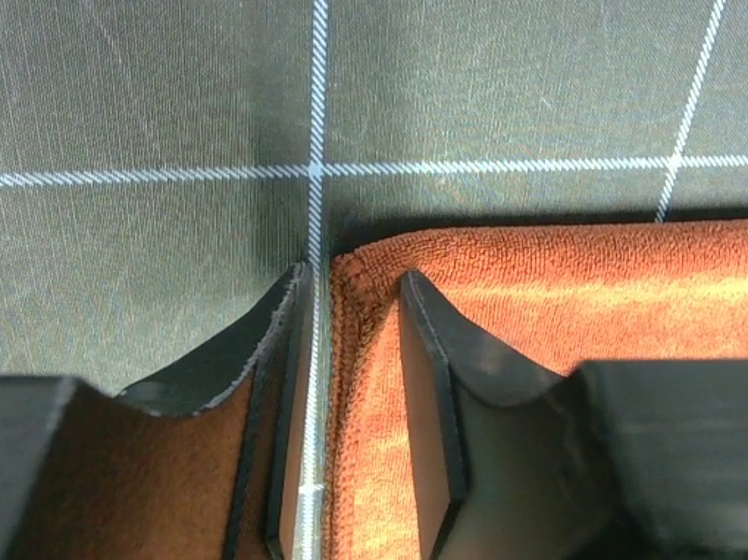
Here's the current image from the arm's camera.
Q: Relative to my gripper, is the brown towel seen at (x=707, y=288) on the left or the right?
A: Looks like right.
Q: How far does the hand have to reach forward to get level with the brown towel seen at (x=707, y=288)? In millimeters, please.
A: Around 9 mm forward.
